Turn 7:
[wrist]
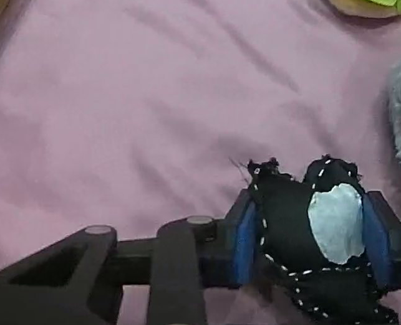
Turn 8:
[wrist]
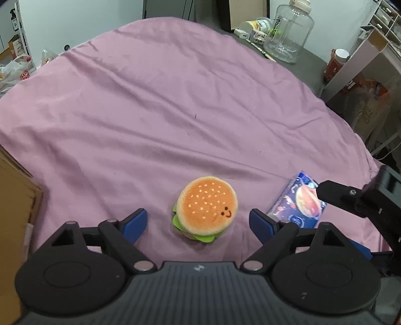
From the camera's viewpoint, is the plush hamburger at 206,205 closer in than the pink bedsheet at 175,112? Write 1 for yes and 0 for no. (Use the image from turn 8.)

1

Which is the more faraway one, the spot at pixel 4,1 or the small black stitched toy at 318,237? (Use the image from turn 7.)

The spot at pixel 4,1

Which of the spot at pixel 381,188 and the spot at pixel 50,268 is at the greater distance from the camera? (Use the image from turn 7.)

The spot at pixel 381,188

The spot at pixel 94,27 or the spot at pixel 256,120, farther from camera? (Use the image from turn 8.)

The spot at pixel 94,27

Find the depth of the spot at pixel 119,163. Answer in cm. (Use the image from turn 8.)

Approximately 16.7 centimetres

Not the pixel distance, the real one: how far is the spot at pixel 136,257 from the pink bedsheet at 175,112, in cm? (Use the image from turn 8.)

Approximately 17.8 centimetres

